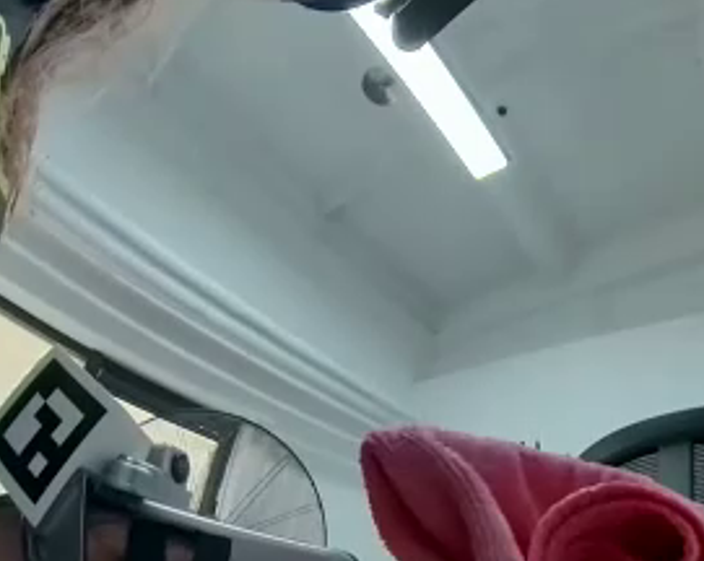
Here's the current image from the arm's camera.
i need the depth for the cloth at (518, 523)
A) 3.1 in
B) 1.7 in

A

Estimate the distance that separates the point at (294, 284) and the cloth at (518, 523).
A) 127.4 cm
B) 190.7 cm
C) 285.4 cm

C

